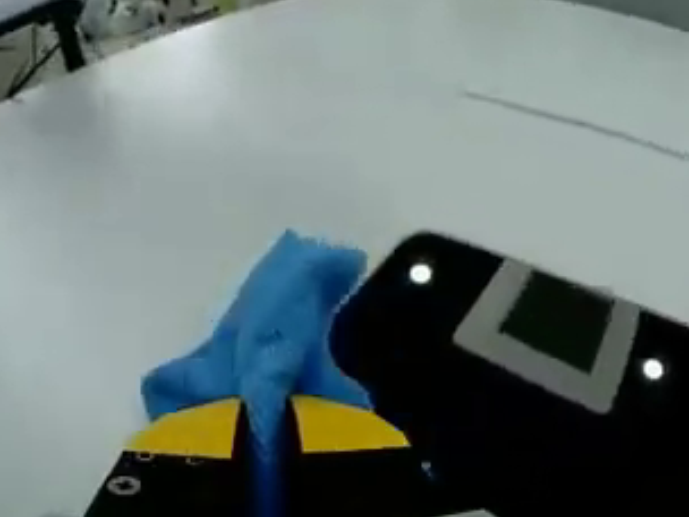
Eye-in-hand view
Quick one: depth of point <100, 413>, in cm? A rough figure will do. 16 centimeters
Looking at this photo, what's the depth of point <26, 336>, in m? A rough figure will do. 0.19 meters
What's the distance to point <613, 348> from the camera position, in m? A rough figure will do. 0.18 meters
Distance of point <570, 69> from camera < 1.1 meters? yes
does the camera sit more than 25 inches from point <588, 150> no
